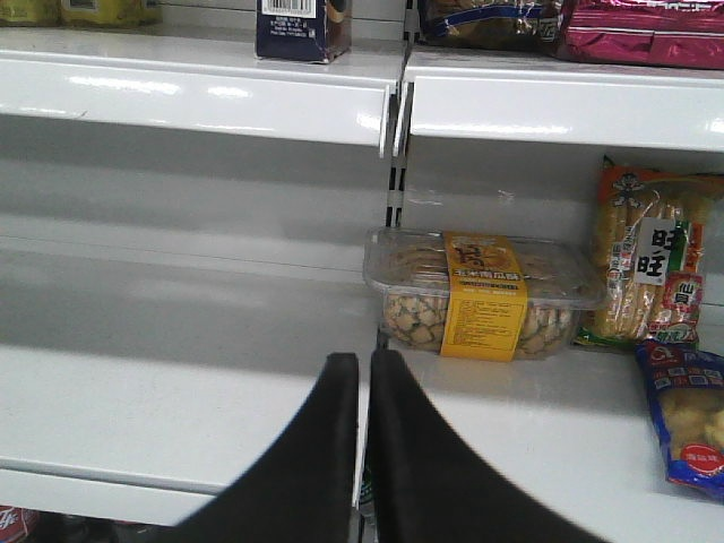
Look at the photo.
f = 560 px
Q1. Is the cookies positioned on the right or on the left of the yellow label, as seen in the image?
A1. left

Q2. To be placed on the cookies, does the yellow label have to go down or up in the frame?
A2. up

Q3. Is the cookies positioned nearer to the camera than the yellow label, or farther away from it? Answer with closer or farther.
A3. closer

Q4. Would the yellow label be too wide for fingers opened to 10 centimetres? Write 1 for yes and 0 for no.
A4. 0

